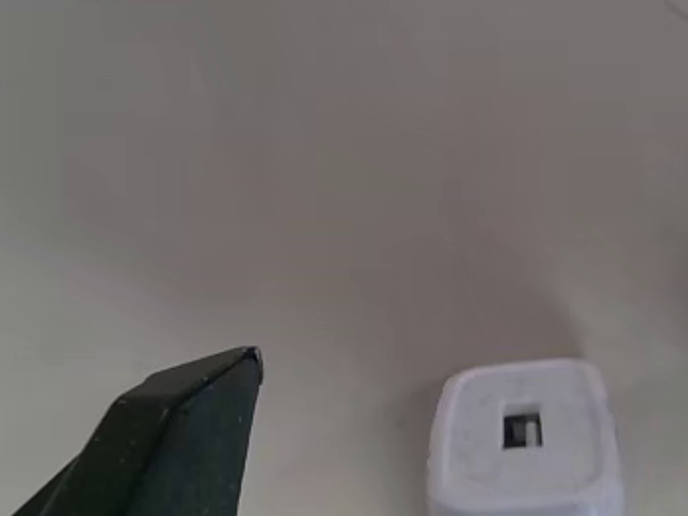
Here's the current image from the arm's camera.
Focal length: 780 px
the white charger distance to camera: 8.1 centimeters.
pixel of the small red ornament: No small red ornament in this image.
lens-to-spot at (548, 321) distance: 10.2 centimeters.
